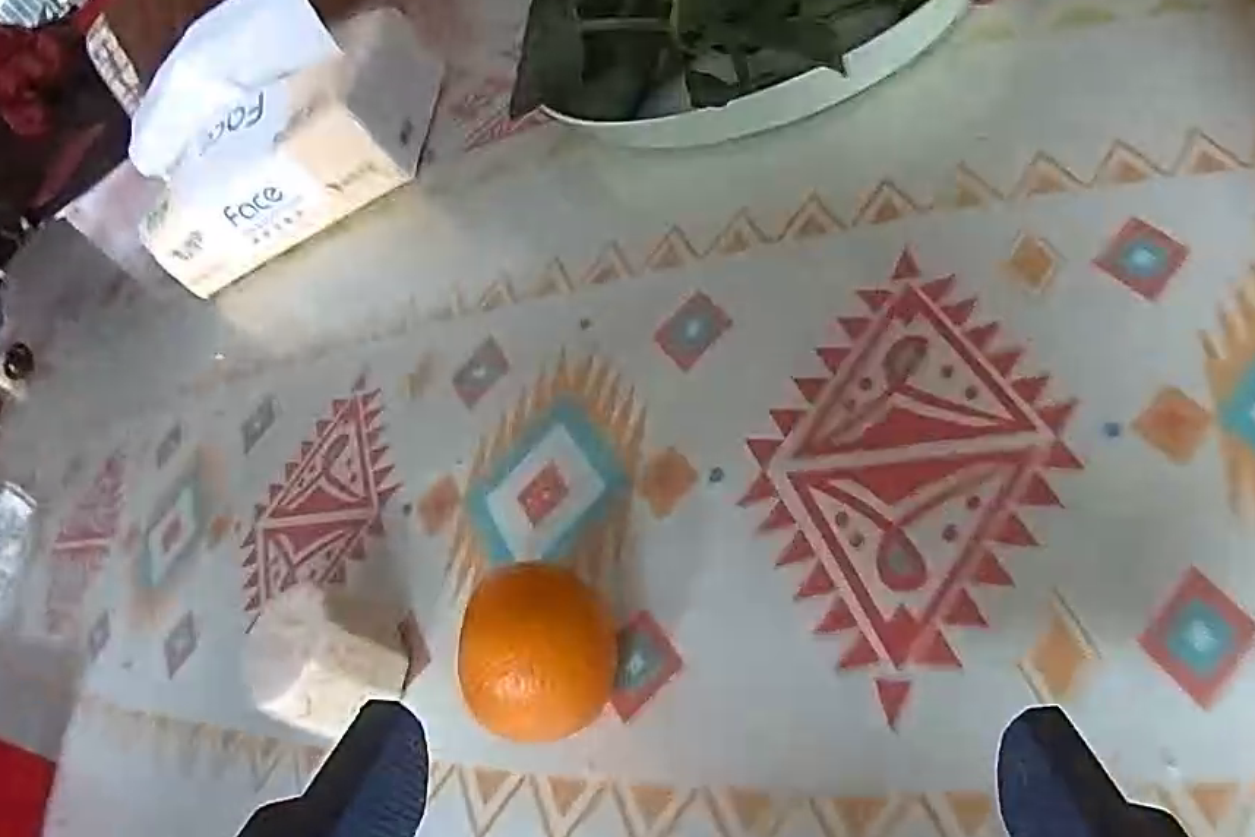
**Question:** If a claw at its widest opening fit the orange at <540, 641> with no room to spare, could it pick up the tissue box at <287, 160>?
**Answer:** no

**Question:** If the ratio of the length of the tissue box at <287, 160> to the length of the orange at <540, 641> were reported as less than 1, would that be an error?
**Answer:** yes

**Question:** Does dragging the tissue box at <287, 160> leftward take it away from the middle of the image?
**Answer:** yes

